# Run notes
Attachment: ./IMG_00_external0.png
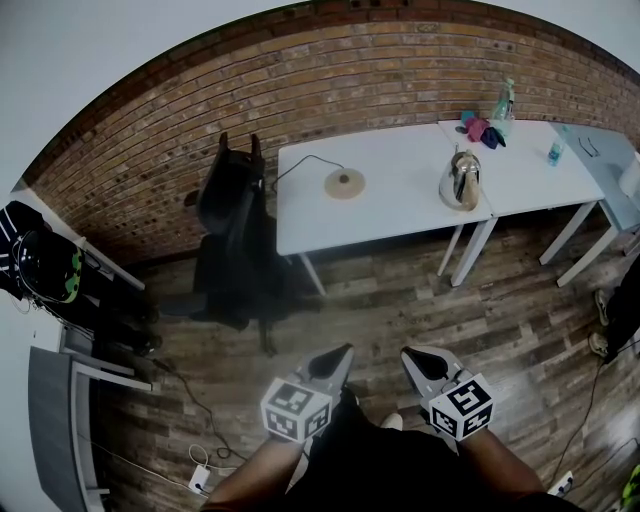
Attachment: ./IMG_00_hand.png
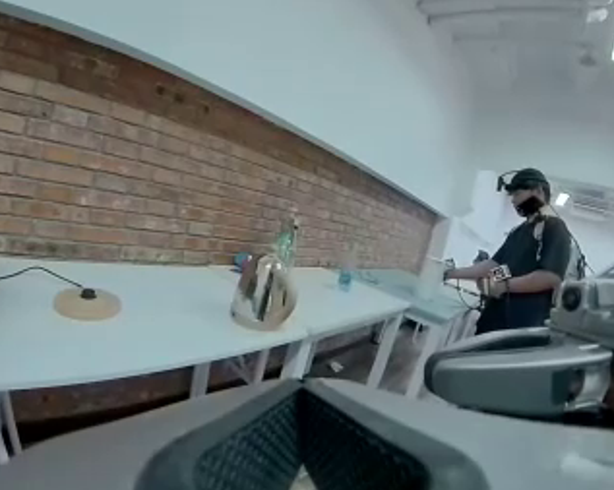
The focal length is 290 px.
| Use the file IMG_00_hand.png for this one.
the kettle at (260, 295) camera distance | 0.762 metres |
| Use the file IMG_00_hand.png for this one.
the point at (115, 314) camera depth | 0.608 metres |
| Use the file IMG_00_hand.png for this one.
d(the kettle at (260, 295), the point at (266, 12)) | 1.070 metres |
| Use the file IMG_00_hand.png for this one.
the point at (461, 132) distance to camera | 3.080 metres |
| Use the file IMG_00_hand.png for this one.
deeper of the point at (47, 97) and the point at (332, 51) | the point at (332, 51) |
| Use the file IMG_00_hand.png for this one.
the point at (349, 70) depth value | 1.404 metres |
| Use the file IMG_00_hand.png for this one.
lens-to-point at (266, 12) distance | 0.958 metres |
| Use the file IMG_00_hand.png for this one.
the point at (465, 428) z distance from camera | 0.063 metres |
